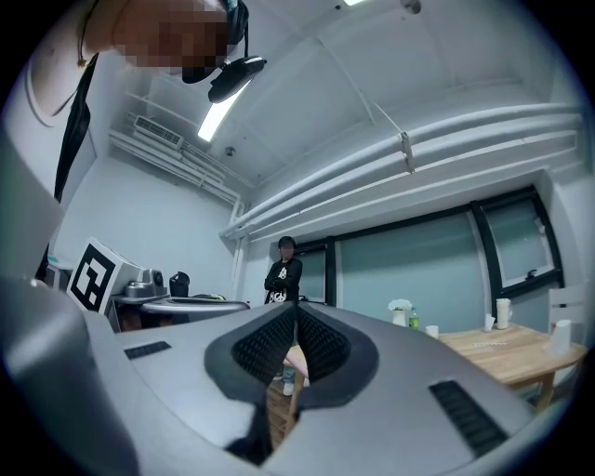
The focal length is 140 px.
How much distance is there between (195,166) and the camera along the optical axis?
1959 mm

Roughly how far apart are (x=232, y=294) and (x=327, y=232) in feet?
6.07

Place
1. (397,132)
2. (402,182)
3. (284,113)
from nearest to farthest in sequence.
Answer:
(402,182)
(397,132)
(284,113)

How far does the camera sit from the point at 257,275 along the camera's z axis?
217.6 centimetres

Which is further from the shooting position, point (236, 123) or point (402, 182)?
point (236, 123)

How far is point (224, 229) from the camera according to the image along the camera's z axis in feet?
7.73

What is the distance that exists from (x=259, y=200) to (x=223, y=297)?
2056 millimetres

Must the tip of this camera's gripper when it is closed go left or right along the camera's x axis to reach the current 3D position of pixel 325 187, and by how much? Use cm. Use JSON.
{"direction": "right", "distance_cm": 25.2}

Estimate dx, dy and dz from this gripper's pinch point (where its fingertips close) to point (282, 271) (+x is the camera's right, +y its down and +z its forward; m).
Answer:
(-0.182, 0.330, 1.325)

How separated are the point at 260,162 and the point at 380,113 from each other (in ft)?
7.01

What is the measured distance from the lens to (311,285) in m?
1.82

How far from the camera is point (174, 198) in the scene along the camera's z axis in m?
1.94

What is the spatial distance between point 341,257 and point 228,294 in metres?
2.12

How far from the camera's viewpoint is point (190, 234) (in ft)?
6.80

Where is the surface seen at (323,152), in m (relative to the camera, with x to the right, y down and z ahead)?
(0.356, -1.236, 1.908)

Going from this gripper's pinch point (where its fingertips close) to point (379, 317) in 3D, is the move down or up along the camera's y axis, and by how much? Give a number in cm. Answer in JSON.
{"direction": "down", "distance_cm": 78.1}

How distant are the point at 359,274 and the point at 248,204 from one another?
257.7cm

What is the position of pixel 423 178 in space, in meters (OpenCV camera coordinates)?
(1.090, -0.491, 0.954)

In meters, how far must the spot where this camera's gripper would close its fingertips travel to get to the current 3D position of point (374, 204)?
1.43

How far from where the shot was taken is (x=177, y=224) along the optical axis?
6.317 feet

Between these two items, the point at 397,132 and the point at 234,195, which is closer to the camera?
the point at 397,132

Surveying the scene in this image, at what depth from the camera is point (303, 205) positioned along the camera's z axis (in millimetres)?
1524

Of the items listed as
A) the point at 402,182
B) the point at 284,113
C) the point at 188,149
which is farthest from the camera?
the point at 188,149

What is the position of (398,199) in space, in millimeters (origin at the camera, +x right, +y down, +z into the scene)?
(907, -324, 1122)

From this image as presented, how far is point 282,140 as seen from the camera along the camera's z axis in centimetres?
203.9

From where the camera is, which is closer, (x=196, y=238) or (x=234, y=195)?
(x=196, y=238)

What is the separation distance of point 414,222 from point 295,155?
2.08 metres
